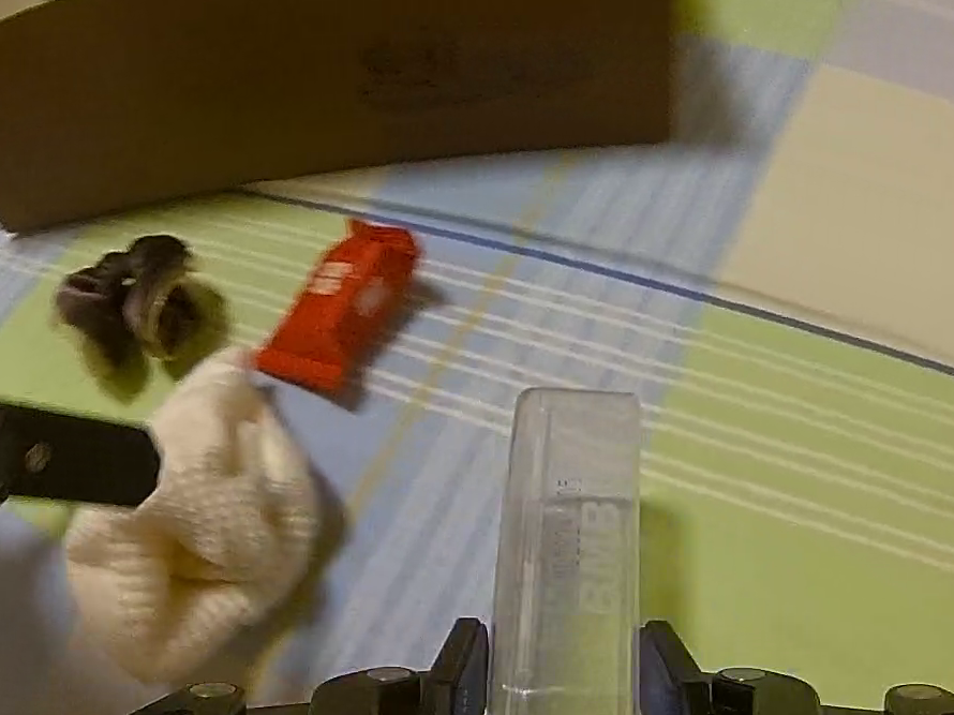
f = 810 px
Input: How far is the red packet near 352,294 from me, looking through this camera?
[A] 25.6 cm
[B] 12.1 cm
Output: A
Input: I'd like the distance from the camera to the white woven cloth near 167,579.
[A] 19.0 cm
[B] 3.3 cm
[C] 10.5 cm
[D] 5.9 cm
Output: A
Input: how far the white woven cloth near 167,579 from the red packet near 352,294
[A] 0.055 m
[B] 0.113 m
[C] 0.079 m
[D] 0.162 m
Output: B
